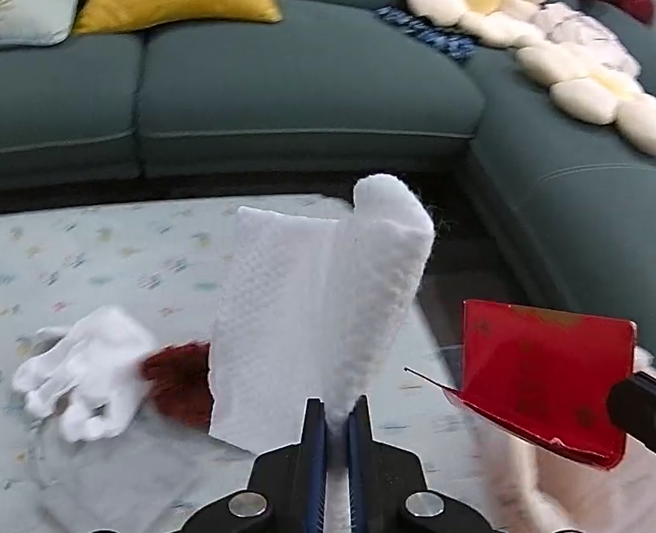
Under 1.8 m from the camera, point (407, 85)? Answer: yes
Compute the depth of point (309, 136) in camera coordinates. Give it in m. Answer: It's 0.871 m away.
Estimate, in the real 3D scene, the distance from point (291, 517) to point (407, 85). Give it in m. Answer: 0.934 m or so.
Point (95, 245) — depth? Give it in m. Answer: The camera is 0.416 m from point (95, 245).
